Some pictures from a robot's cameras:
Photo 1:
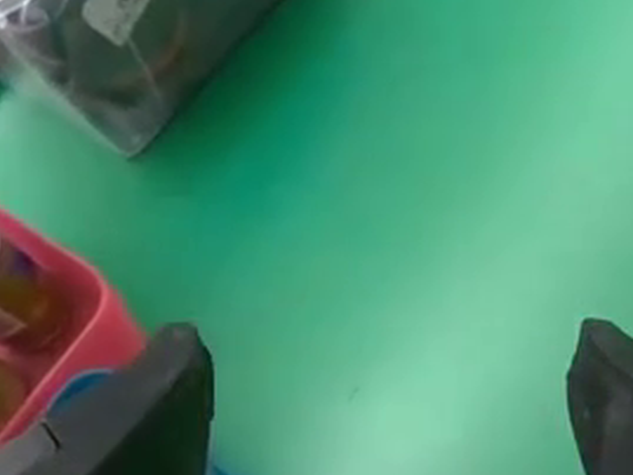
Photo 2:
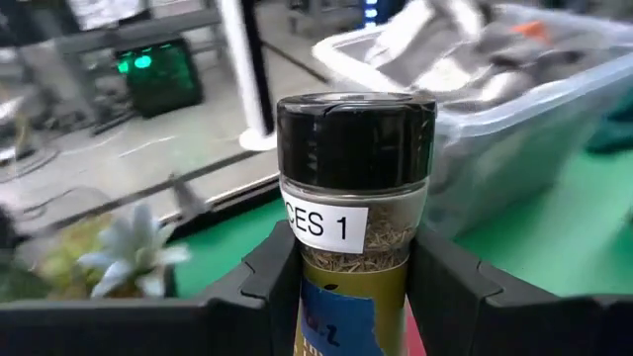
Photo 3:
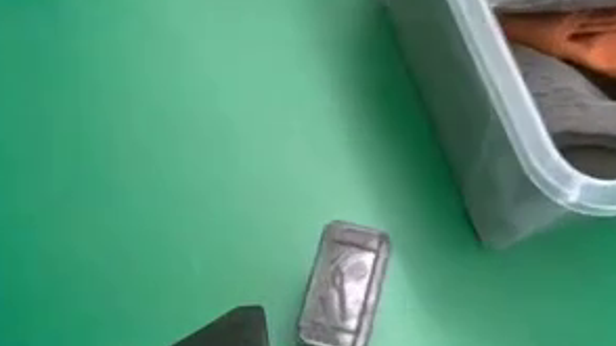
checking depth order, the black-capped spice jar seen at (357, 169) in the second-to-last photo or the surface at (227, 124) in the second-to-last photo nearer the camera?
The black-capped spice jar seen at (357, 169) in the second-to-last photo

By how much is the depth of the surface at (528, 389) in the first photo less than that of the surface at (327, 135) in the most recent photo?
7.0 cm

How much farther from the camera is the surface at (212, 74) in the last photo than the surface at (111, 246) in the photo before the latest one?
22.9 cm

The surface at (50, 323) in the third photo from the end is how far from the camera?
39.4 cm

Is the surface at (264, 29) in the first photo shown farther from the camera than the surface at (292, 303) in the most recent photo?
Yep

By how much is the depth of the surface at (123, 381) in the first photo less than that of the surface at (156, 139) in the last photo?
32.3 cm

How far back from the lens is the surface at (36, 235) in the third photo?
38.5 cm

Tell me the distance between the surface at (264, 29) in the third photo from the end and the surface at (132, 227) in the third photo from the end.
15.1 cm

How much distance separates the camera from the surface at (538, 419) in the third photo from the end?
33.5 cm

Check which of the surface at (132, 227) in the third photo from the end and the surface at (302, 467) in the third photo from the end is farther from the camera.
The surface at (132, 227) in the third photo from the end

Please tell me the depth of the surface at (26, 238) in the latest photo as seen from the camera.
38.4 cm

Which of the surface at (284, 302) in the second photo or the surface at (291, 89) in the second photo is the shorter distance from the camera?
The surface at (284, 302) in the second photo

